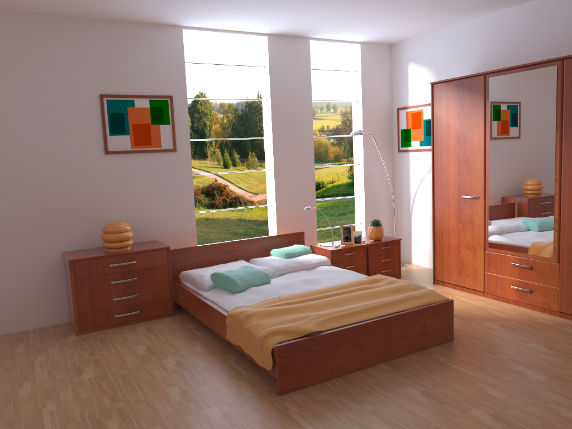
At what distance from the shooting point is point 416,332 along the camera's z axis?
3336 mm

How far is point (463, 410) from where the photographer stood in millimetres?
2586

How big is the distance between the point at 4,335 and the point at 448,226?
403 cm

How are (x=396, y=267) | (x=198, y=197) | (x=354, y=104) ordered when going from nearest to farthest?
(x=396, y=267)
(x=354, y=104)
(x=198, y=197)

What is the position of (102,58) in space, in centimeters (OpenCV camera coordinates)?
(-159, -135, 428)

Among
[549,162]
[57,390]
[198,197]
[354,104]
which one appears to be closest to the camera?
[57,390]

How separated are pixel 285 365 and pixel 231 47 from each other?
5.35 metres

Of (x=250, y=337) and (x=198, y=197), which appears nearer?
(x=250, y=337)

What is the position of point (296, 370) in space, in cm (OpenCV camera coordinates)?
(6, 91, 287)

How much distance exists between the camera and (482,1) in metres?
4.25

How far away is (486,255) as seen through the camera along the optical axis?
444cm

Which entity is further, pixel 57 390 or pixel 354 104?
pixel 354 104

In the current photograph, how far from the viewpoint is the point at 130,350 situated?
361 cm

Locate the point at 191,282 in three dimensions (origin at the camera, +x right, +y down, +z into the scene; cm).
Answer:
(-81, 58, 424)

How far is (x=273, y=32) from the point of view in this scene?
4.98 metres

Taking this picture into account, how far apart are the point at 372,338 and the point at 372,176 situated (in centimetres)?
304

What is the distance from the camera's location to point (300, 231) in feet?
17.8

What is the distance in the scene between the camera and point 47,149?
162 inches

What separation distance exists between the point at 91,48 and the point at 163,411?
309 centimetres

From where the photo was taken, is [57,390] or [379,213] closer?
[57,390]

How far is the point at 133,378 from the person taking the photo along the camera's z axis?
315cm

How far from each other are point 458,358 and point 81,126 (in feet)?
11.4

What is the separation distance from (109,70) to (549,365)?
13.3 feet
